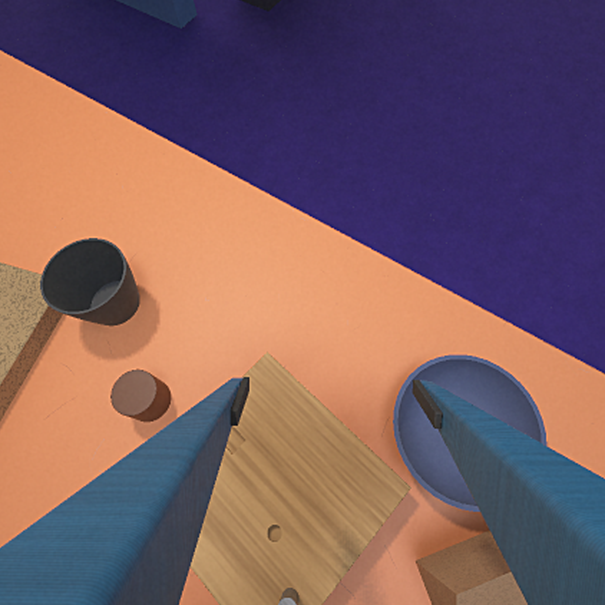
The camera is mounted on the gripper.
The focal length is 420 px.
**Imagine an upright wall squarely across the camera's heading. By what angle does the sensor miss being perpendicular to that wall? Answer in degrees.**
23

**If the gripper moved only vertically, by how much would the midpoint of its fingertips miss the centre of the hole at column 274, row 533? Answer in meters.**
0.066

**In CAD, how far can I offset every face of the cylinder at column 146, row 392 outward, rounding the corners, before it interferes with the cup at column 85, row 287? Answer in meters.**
0.043

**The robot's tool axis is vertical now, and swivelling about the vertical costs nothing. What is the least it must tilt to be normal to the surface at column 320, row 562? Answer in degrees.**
0

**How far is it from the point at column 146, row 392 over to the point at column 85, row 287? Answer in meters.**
0.108

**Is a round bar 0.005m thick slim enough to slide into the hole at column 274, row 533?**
yes

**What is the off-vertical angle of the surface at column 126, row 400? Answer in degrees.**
90

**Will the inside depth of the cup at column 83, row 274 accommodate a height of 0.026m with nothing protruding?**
yes

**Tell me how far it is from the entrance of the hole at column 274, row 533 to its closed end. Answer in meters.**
0.005

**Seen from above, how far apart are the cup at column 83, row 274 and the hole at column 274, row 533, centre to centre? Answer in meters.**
0.203

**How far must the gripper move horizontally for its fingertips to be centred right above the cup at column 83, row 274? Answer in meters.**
0.189

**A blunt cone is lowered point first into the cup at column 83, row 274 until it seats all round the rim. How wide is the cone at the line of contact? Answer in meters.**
0.055

